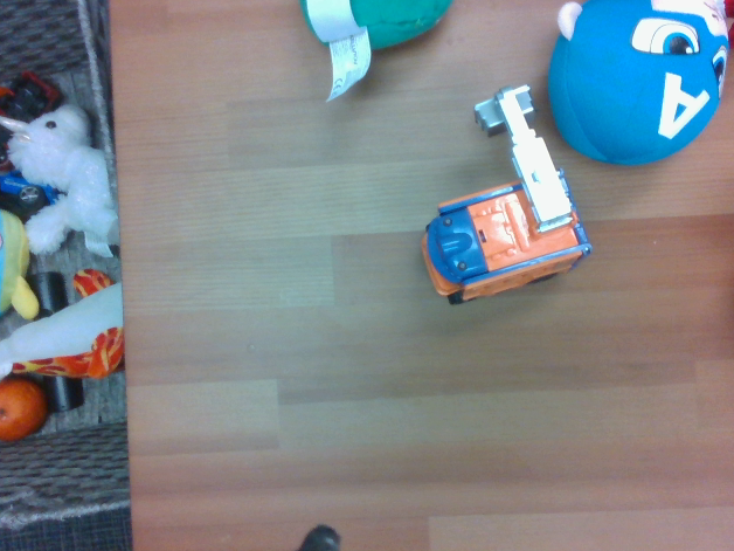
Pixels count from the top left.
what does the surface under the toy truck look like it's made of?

wood

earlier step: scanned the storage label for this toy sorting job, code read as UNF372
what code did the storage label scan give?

it was UNF372

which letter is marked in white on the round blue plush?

a

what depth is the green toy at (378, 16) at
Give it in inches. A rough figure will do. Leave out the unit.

15

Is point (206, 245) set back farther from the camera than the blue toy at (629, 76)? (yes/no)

yes

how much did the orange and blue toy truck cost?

i can't tell the truck's price from a photo.

